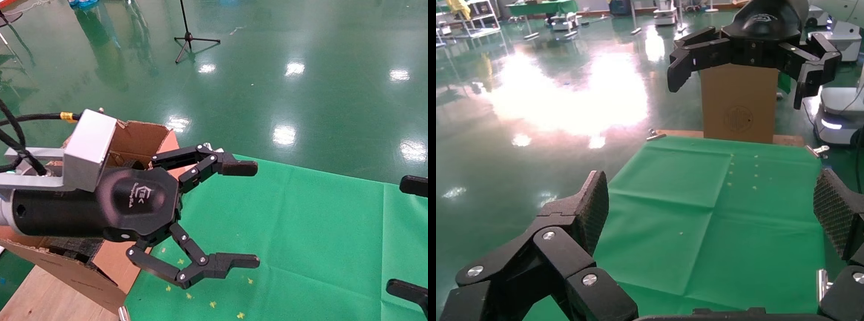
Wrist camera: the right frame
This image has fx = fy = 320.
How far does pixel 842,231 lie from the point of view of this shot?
0.119 metres

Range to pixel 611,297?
0.084 metres

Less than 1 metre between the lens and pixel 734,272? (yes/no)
yes

